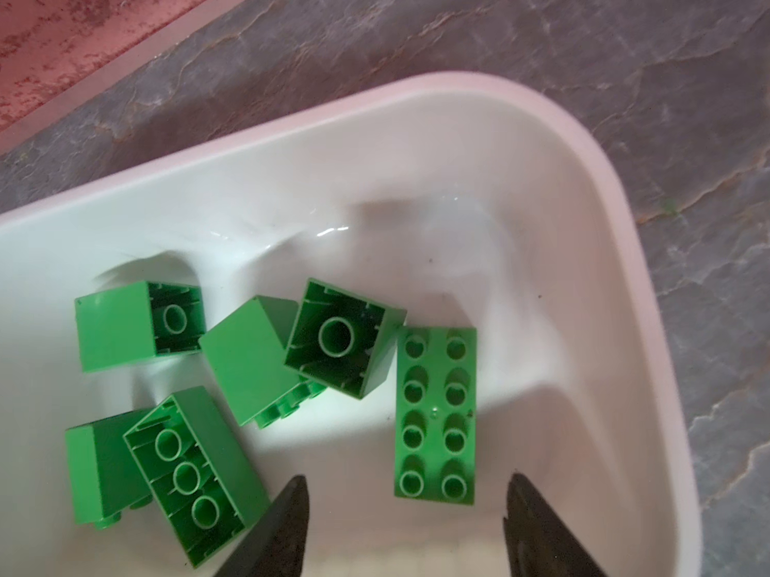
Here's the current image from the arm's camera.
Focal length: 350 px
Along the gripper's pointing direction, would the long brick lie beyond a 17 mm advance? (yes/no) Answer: Yes.
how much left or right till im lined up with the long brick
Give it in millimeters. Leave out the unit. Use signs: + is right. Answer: 14
